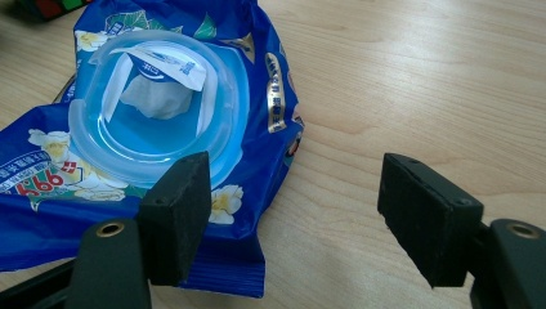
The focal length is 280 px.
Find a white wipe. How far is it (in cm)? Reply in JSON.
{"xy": [161, 99], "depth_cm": 14.5}
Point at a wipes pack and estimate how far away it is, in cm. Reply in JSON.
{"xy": [180, 92], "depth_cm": 14.7}
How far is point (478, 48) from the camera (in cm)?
23.0
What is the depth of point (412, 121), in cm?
18.4
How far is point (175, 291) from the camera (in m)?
0.125
